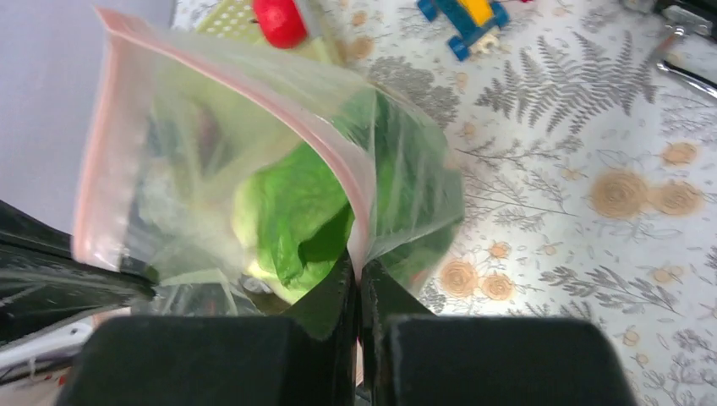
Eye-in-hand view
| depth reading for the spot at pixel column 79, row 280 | 0.136 m |
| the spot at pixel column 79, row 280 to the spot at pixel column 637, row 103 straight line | 0.421 m |
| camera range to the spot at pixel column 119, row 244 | 0.142 m |
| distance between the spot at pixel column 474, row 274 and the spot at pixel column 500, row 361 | 0.385 m |
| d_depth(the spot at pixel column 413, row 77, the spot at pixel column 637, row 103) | 0.106 m |
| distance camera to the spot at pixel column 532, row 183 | 0.368 m |
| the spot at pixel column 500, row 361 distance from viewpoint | 0.031 m |
